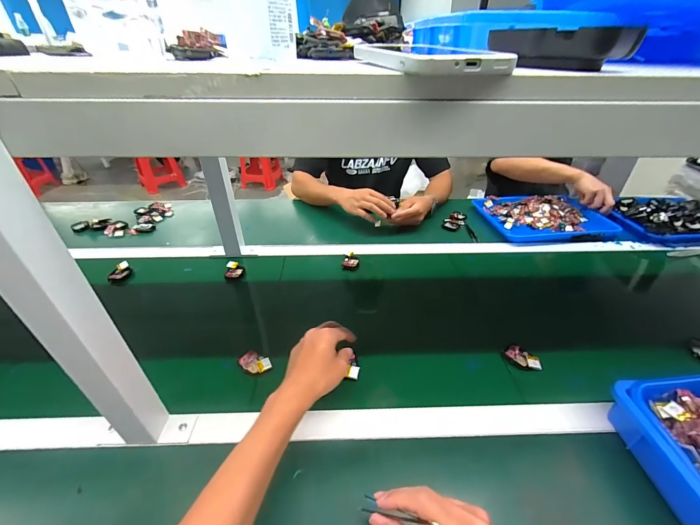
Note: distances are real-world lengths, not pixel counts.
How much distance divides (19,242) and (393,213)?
0.690 metres

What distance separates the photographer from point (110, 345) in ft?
1.084

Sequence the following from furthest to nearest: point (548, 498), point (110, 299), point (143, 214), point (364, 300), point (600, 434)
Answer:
point (364, 300) > point (143, 214) > point (110, 299) > point (600, 434) > point (548, 498)

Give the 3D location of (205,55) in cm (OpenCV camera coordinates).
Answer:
(-14.9, -21.5, 32.4)

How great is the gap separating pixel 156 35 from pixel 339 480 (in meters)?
0.520

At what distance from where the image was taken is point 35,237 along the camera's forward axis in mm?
254

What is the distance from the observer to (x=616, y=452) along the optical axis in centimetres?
40.7

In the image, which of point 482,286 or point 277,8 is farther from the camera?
point 482,286

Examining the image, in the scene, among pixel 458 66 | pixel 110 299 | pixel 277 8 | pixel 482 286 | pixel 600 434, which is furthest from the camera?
pixel 482 286

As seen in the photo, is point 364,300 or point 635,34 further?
point 364,300

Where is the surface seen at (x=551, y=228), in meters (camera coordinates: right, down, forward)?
(0.559, -0.093, 0.862)

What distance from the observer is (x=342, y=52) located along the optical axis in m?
0.340

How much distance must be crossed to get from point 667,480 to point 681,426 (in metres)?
0.067

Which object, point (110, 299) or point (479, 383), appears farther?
point (110, 299)

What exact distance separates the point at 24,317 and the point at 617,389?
664 mm

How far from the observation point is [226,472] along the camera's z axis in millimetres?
292

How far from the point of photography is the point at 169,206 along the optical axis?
0.959m

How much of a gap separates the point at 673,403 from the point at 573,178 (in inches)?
28.47

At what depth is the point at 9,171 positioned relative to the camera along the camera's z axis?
0.233 m

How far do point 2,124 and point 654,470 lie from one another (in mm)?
709

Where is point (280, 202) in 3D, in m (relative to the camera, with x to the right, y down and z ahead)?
(-0.232, -0.201, 1.053)

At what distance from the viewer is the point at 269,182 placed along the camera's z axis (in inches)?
109.93

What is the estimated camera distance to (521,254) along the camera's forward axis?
0.789 m
